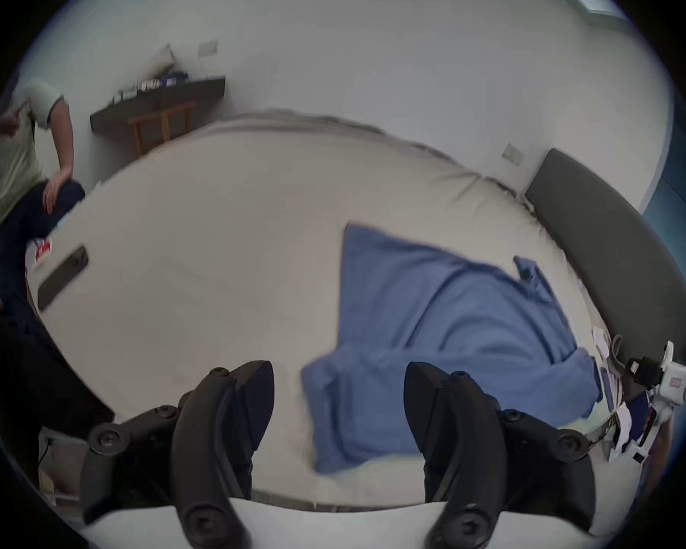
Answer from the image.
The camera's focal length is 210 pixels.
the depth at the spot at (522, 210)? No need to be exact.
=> 95 cm from the camera.
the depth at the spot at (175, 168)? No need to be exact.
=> 43 cm from the camera.
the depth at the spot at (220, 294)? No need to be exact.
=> 25 cm from the camera.
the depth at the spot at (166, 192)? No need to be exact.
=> 36 cm from the camera.
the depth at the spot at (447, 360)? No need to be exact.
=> 26 cm from the camera.
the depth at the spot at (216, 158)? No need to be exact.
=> 49 cm from the camera.
